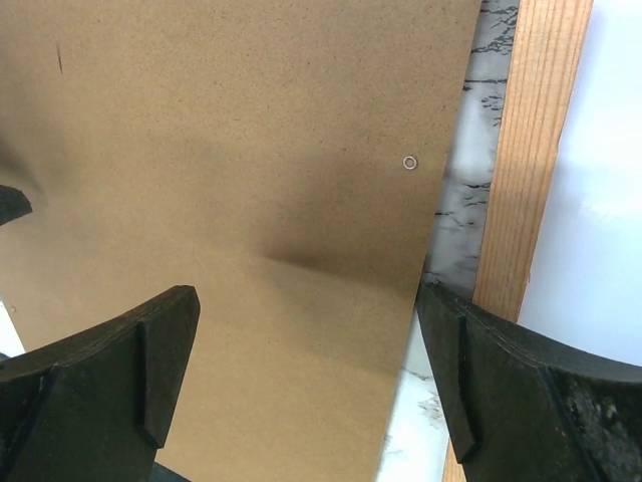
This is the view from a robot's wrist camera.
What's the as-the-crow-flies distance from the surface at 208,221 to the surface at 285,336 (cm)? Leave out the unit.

6.6

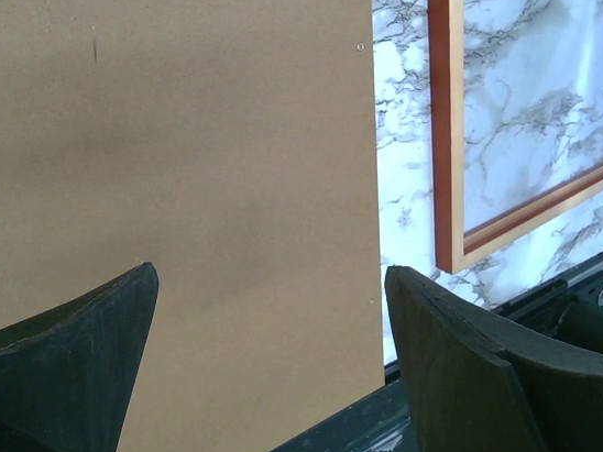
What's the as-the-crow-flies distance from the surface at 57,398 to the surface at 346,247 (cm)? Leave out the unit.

25.3

